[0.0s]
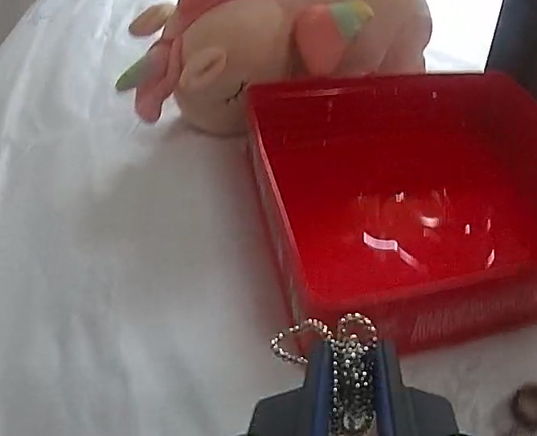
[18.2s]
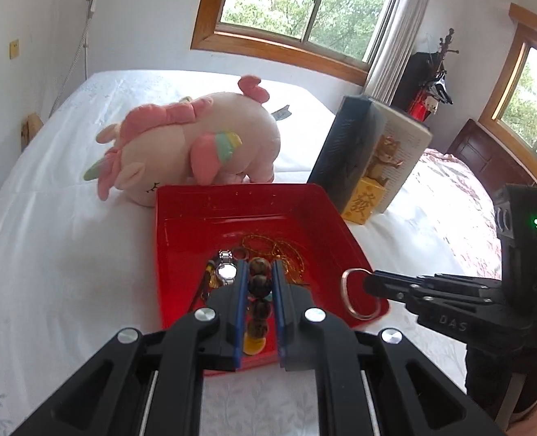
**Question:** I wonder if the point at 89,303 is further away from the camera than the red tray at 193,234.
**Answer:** no

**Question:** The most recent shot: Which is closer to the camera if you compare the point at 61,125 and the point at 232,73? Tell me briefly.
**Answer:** The point at 61,125 sits closer.

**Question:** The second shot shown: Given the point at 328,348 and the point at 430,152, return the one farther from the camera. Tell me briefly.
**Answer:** The farther one is the point at 430,152.

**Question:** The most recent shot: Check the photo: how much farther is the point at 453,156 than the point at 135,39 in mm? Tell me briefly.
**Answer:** Something like 843 millimeters.

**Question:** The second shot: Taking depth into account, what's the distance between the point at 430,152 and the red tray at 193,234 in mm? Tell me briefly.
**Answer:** It comes to 2405 millimeters.

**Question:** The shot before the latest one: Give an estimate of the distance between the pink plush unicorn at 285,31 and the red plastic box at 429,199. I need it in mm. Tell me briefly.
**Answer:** I get 186 millimeters.

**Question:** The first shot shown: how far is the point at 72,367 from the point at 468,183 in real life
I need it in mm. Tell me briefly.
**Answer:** approx 347 millimeters

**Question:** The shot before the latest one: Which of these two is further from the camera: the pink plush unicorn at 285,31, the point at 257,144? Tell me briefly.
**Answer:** Probably the pink plush unicorn at 285,31.

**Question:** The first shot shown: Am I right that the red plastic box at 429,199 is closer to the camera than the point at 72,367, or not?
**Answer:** no

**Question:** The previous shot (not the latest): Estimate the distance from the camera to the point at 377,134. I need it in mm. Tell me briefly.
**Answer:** Maybe 451 millimeters.

